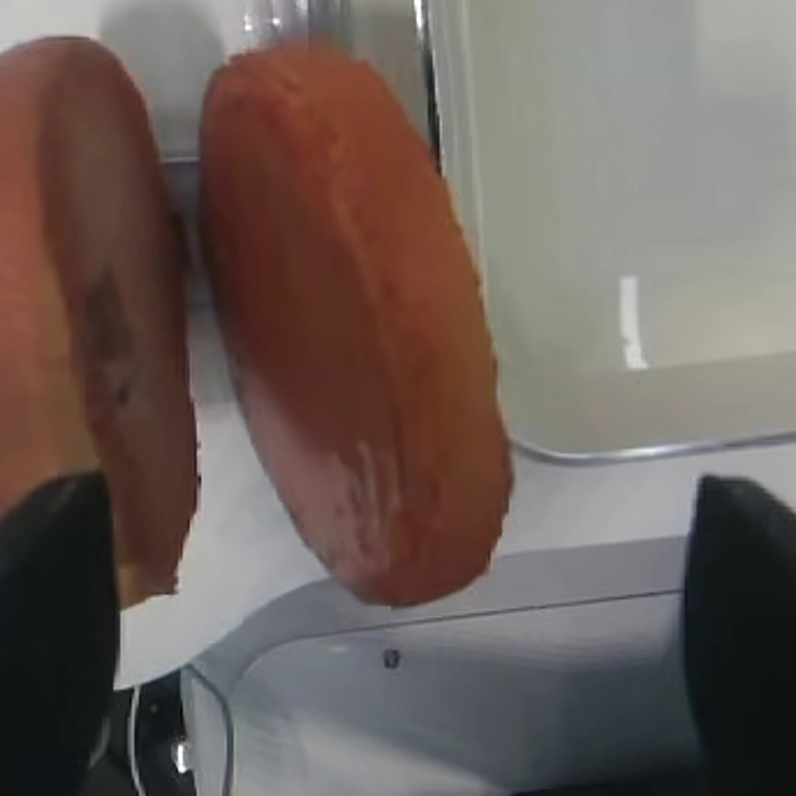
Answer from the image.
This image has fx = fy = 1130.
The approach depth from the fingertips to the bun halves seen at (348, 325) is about 4.6 centimeters.
